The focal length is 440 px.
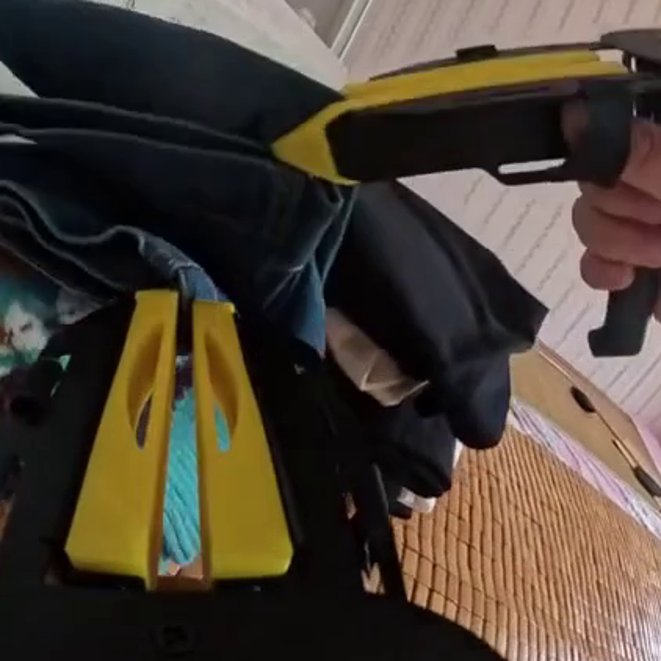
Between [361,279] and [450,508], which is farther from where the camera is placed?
[450,508]

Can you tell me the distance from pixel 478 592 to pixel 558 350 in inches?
91.65

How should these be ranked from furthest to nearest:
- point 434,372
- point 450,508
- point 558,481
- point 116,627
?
point 558,481, point 450,508, point 434,372, point 116,627

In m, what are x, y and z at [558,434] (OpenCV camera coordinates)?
(0.822, 0.367, 1.484)

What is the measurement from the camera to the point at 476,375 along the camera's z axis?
1.339 ft

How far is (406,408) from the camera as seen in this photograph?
493 mm

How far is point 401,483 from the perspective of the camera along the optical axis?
50.3 centimetres

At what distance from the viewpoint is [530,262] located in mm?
2461

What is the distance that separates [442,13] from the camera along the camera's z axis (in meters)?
1.93

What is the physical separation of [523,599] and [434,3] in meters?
2.45

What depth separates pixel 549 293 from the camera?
2.51m

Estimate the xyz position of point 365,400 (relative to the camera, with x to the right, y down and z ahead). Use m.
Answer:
(0.038, 0.072, 0.464)

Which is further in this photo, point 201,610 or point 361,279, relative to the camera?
point 361,279

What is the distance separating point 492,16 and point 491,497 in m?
2.21

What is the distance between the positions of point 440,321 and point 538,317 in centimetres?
17.7

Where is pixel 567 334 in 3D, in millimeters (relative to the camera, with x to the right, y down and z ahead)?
(1474, 47, 2592)

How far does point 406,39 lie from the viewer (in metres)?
2.03

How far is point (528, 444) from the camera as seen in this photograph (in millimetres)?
1248

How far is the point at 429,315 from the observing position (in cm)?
39.6

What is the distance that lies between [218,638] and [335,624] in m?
0.02

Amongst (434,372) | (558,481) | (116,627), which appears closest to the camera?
(116,627)

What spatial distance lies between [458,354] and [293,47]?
4.369 ft
